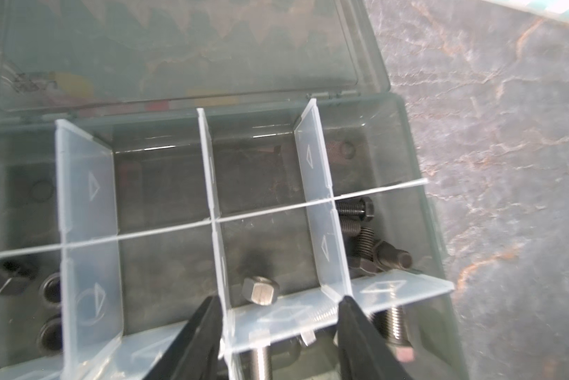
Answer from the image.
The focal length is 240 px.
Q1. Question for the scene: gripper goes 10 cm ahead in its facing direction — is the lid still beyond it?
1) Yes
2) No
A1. 1) Yes

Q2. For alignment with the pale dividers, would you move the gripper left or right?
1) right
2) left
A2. 1) right

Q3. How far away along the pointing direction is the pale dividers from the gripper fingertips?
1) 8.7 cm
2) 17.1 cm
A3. 1) 8.7 cm

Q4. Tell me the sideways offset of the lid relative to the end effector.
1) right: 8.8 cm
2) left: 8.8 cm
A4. 2) left: 8.8 cm

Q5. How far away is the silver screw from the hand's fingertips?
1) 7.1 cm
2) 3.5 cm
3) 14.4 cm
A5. 1) 7.1 cm

